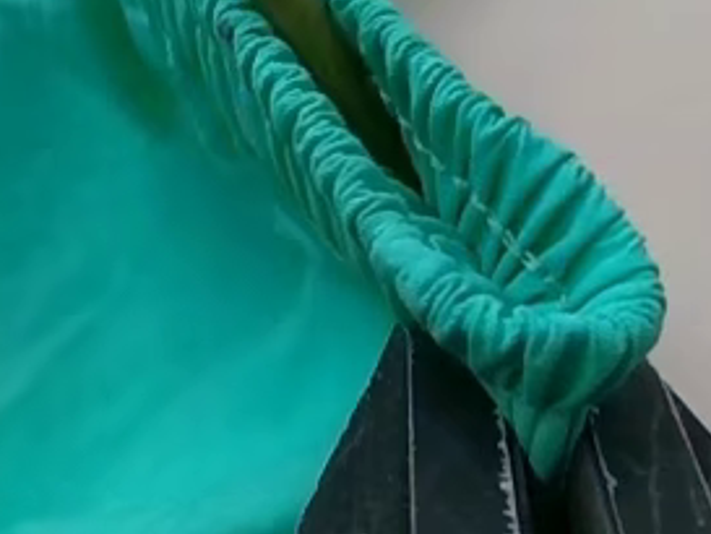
Q: As seen in the photo, which lies farther from the camera: the elastic at (516, 269) or the point at (126, 352)? Answer in a sentence.
A: Between the point at (126, 352) and the elastic at (516, 269), the one that lies farther from the camera is the point at (126, 352).
Q: As seen in the photo, which lies farther from the camera: the point at (6, 480) or the point at (274, 42)? Answer in a sentence.
A: Between the point at (274, 42) and the point at (6, 480), the one that lies farther from the camera is the point at (6, 480).
Q: Looking at this photo, what's the depth of the point at (553, 311)? In cm, please. Answer in a sentence.
A: From the viewpoint of this photo, the point at (553, 311) is 7.1 cm away.
Q: Compare the depth of the point at (264, 58) and the point at (410, 418); which is closer to the camera? Answer in a sentence.
A: Comparing the point at (264, 58) with the point at (410, 418), the nearer to the camera is the point at (410, 418).
Q: Calculate the distance from the point at (274, 42) to the point at (605, 264). In cm, please. Answer in a sentence.
A: The direct distance between the point at (274, 42) and the point at (605, 264) works out to 3.7 cm.
